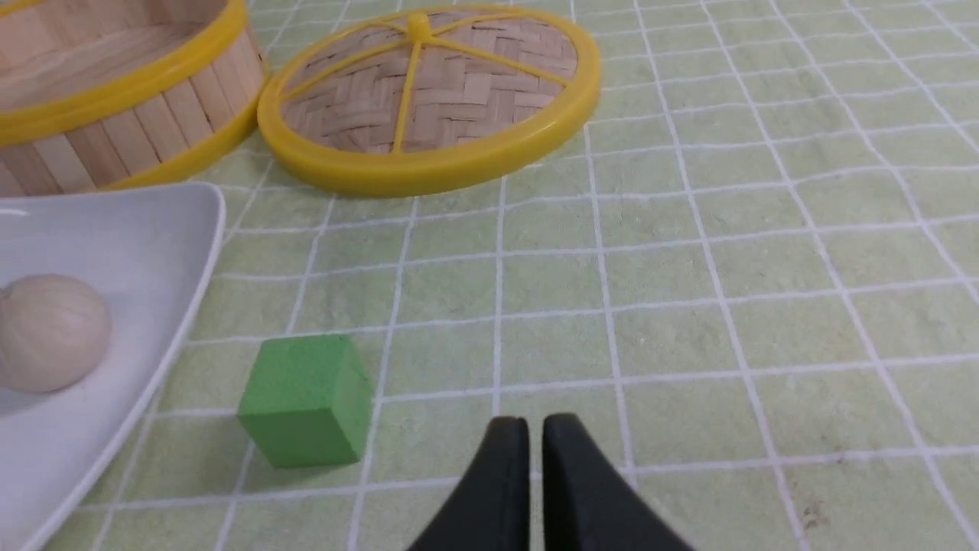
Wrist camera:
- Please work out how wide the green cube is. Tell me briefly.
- In reality, the green cube is 5.1 centimetres wide.
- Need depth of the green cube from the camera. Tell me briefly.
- The green cube sits 24.3 centimetres from the camera.
